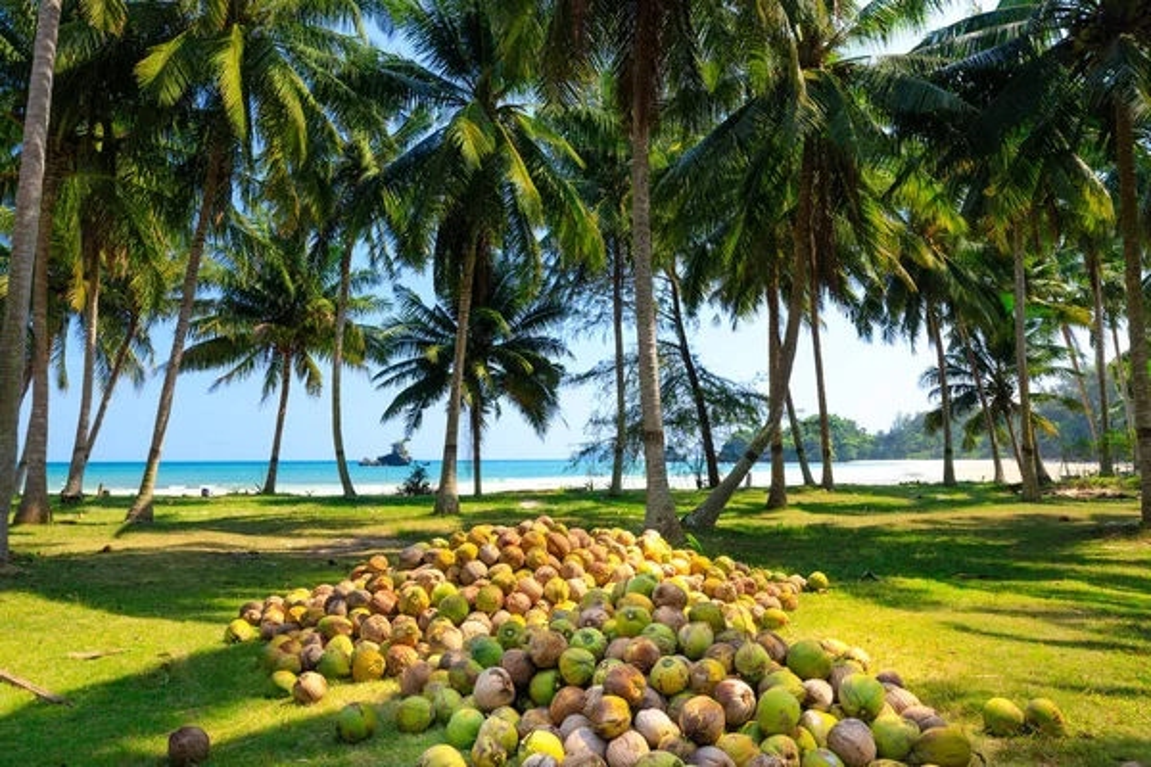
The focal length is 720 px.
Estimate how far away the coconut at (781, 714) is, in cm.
283.6
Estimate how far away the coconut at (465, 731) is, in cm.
303.5
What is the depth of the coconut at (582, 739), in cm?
277.9
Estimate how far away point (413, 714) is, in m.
3.318
